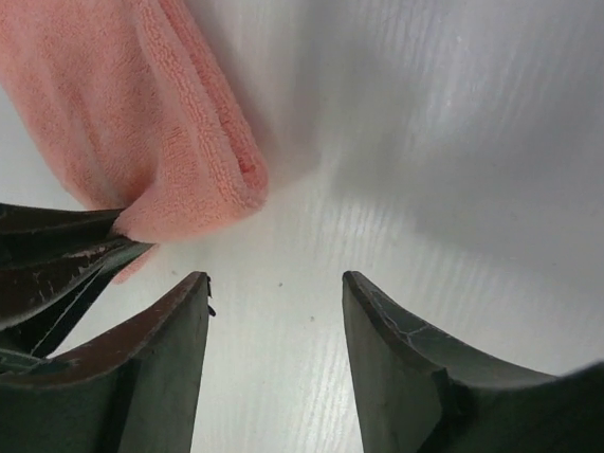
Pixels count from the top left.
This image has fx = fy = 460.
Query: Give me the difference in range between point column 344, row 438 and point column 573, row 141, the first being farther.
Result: Point column 344, row 438 sits 3.7 inches further back.
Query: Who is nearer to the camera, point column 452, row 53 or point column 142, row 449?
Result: It's point column 142, row 449.
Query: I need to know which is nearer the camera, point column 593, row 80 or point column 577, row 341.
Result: Point column 593, row 80 is closer to the camera.
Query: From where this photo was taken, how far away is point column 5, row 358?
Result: Point column 5, row 358 sits about 5.9 inches away.
